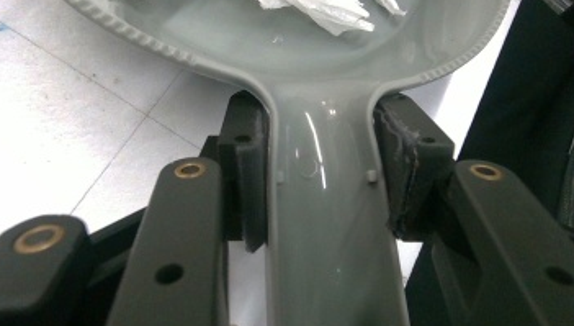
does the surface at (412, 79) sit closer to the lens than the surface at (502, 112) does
yes
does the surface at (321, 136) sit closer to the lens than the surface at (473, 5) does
yes
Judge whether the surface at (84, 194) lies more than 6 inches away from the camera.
no
